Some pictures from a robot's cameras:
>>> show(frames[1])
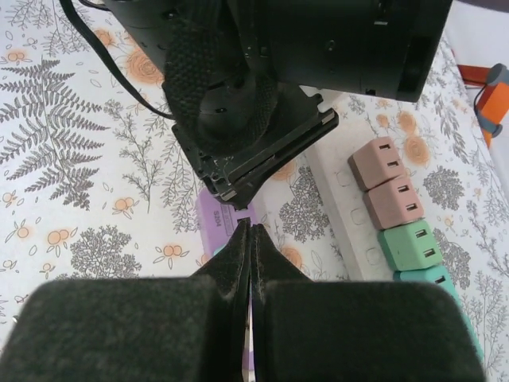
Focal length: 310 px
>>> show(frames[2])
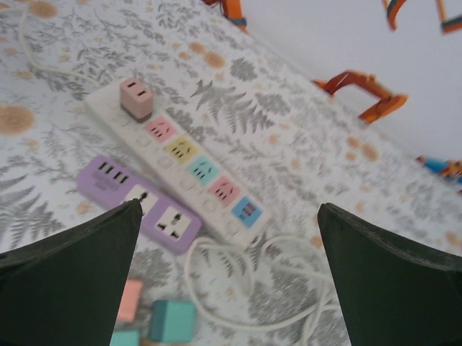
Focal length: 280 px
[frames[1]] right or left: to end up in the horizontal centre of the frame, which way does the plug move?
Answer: Left
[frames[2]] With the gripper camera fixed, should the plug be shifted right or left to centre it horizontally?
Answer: Right
